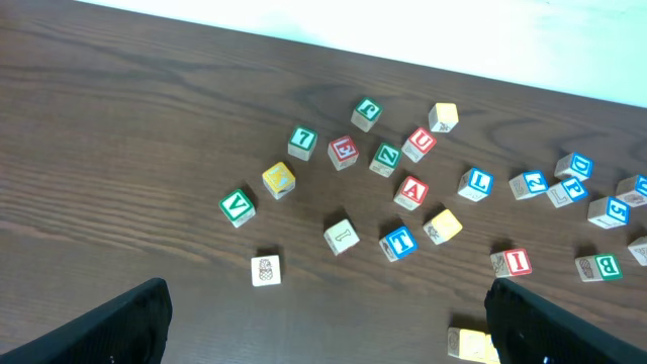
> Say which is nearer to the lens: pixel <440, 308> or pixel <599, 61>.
pixel <440, 308>
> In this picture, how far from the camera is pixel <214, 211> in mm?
roughly 408 mm
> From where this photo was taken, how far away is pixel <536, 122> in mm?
roughly 512 mm
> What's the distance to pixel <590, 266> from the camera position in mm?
roughly 414 mm
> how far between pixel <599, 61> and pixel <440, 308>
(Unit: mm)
roughly 432 mm
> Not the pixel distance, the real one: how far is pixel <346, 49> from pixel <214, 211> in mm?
roughly 325 mm
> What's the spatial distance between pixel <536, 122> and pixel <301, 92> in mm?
roughly 370 mm
